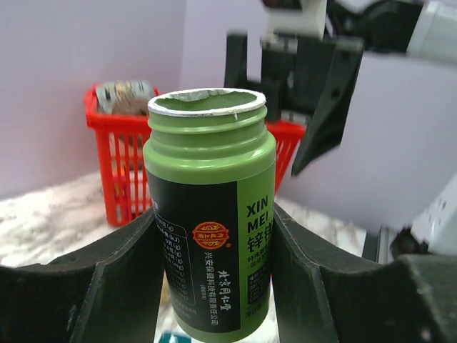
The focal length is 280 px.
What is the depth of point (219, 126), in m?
0.082
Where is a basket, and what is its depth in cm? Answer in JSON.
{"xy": [123, 171], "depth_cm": 53.0}
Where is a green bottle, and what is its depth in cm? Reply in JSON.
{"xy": [210, 149], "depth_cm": 8.4}
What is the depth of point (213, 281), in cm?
10.4
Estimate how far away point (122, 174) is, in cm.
52.8
